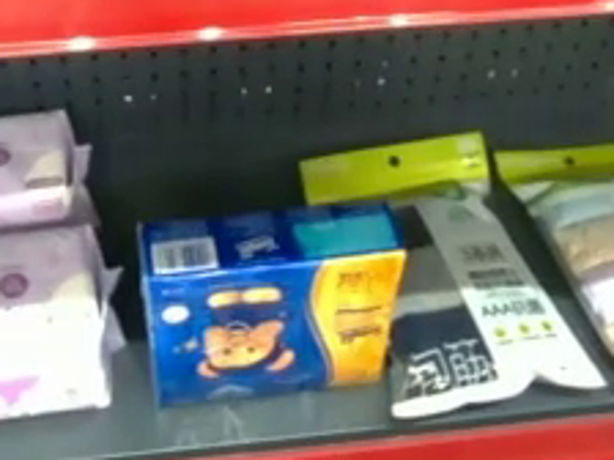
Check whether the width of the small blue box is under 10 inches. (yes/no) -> Yes
